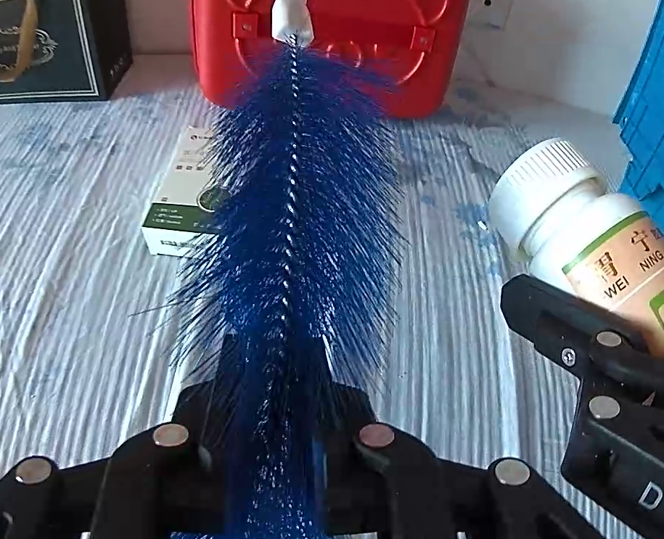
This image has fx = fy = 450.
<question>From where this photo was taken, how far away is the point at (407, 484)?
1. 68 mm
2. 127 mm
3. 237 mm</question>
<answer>1</answer>
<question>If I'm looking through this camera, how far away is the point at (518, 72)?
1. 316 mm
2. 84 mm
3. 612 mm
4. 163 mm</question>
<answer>3</answer>
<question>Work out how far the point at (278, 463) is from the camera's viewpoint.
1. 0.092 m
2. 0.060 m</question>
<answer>1</answer>
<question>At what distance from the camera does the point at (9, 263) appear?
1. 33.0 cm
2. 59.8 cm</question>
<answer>1</answer>
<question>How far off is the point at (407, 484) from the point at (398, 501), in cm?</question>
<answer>0.5 cm</answer>
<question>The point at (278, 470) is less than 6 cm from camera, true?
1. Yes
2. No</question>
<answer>2</answer>
